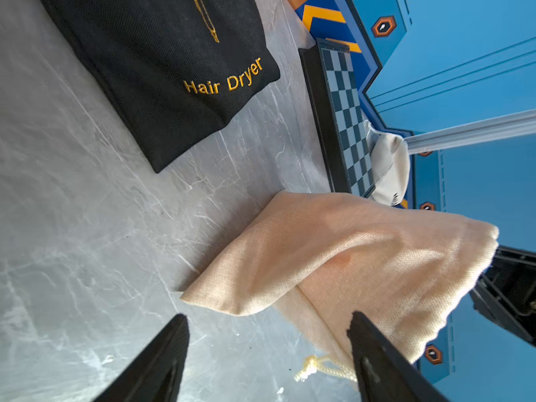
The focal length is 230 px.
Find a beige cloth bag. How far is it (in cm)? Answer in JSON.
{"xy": [332, 254], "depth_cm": 17.4}
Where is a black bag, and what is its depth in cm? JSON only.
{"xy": [178, 60], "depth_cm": 18.8}
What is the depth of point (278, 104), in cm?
36.6
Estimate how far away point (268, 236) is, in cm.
23.7
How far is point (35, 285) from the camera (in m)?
0.156
